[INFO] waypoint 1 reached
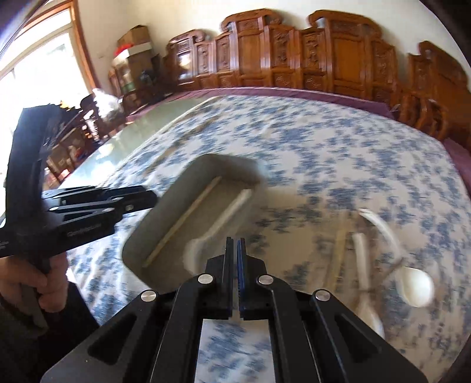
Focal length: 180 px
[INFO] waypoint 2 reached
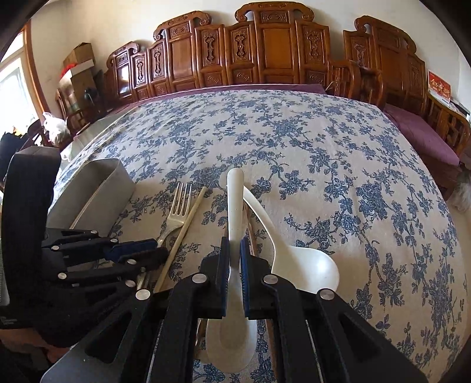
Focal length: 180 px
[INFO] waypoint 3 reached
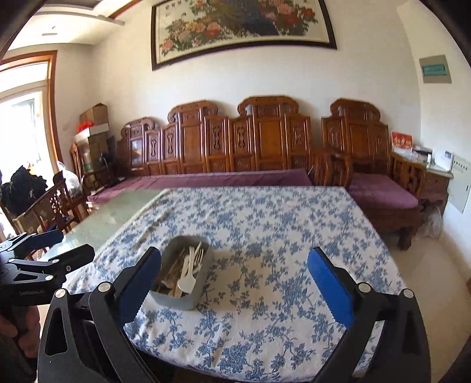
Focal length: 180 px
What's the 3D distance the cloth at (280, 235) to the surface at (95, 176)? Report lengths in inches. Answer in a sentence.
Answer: The actual distance between the cloth at (280, 235) and the surface at (95, 176) is close to 77.8 inches.
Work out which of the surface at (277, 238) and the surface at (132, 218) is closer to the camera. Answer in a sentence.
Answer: Comparing the surface at (277, 238) with the surface at (132, 218), the nearer to the camera is the surface at (277, 238).
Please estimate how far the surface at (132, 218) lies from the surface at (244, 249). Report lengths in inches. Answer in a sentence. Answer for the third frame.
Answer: Measured point to point, the surface at (132, 218) and the surface at (244, 249) are 21.4 inches apart.
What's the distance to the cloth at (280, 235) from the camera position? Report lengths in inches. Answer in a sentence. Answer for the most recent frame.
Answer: Seen from the camera, the cloth at (280, 235) lies at a depth of 21.7 inches.
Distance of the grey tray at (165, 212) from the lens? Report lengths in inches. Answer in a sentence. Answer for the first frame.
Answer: The camera sees the grey tray at (165, 212) at a depth of 9.7 inches.
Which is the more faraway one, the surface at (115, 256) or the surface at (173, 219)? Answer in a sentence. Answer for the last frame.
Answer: Between the surface at (115, 256) and the surface at (173, 219), the more distant from the lens is the surface at (173, 219).
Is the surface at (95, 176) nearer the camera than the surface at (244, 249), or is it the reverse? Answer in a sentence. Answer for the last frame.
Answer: In the depth comparison of the surface at (95, 176) and the surface at (244, 249), the closer one is the surface at (244, 249).
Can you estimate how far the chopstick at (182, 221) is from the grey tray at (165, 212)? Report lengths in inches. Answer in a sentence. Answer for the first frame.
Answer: The Euclidean distance from the grey tray at (165, 212) to the chopstick at (182, 221) measures 1.3 inches.
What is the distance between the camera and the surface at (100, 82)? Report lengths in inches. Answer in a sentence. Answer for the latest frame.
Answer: From the lens, the surface at (100, 82) is about 61.3 inches away.
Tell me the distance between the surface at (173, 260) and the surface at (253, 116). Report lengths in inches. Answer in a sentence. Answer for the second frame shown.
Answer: The straight-line distance between the surface at (173, 260) and the surface at (253, 116) is 13.3 inches.
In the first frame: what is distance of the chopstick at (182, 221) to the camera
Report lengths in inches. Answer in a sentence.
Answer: The chopstick at (182, 221) has a depth from the camera of 10.5 inches.
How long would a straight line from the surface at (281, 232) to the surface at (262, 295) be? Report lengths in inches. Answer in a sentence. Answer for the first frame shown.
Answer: The direct distance between the surface at (281, 232) and the surface at (262, 295) works out to 6.4 inches.
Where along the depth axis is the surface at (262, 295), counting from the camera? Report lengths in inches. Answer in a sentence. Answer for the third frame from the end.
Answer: The distance from the camera to the surface at (262, 295) is 2.9 inches.
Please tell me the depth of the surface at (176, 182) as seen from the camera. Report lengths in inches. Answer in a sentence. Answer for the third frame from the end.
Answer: The distance from the camera to the surface at (176, 182) is 10.1 inches.
